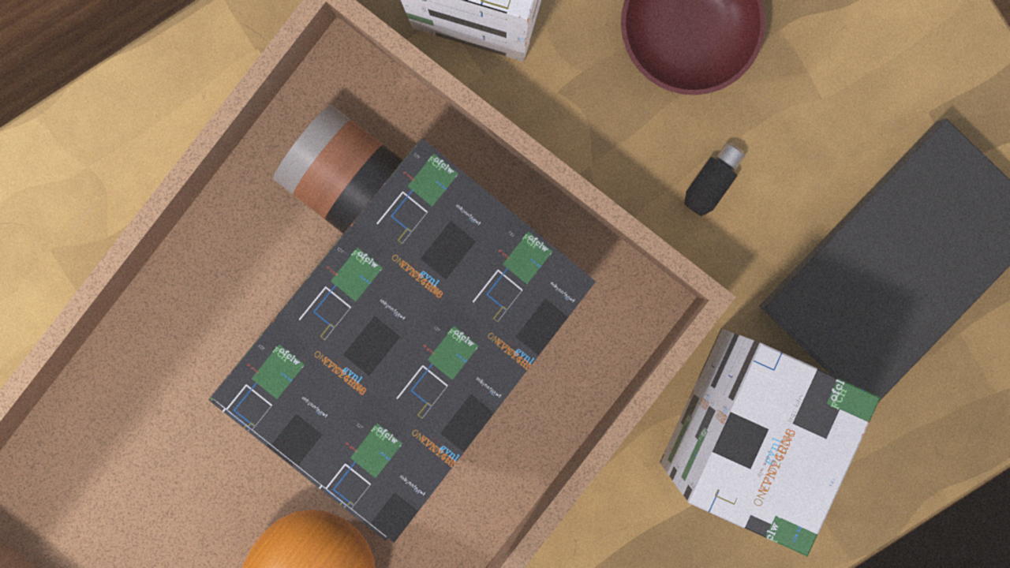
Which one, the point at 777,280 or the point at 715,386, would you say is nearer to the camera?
the point at 715,386

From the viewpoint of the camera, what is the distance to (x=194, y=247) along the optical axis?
115.9 centimetres

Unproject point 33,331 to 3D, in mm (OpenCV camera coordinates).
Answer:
(-289, 29, 1163)

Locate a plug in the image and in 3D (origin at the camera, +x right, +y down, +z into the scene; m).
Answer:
(713, 180), at (0.125, -0.062, 1.141)

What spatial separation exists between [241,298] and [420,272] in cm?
15.3

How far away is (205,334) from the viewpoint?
1.16 metres

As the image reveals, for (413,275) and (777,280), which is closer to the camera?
(413,275)

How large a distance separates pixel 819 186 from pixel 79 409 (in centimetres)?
47.3

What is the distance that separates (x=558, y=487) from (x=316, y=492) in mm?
155

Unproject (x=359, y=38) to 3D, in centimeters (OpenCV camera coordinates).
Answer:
(-8.9, -15.0, 115.7)

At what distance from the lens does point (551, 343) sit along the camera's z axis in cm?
116.0

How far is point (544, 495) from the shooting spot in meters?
1.15

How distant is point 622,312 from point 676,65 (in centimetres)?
15.3

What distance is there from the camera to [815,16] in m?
1.16

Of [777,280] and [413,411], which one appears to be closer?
[413,411]

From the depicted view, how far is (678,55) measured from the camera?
3.792ft

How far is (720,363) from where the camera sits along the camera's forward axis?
3.589ft

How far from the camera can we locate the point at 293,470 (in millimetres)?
1162

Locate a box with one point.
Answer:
(766,440)
